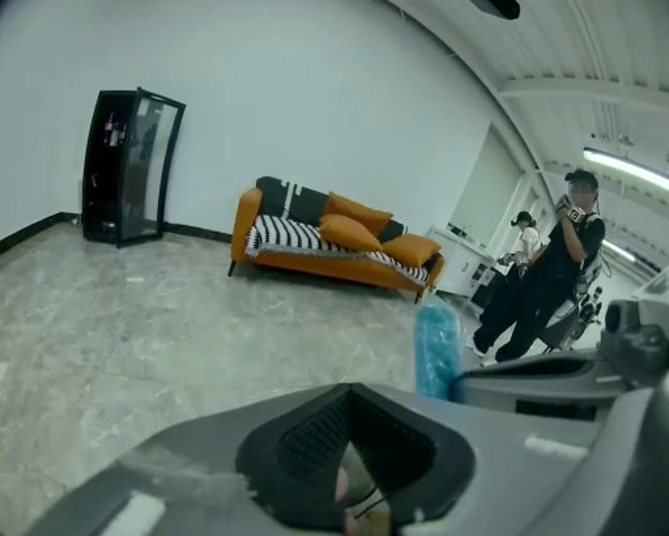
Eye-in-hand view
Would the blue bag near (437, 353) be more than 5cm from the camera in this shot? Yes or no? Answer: yes
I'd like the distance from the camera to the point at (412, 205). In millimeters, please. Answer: From the viewpoint of this photo, the point at (412, 205) is 2054mm away.
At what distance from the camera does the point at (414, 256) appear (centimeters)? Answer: The camera is separated from the point at (414, 256) by 143.8cm.
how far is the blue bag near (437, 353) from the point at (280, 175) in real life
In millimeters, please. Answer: The straight-line distance between the point at (280, 175) and the blue bag near (437, 353) is 1757mm.
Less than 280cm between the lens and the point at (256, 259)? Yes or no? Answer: yes
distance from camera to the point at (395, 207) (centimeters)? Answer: In camera coordinates, the point at (395, 207) has a depth of 200.8cm.
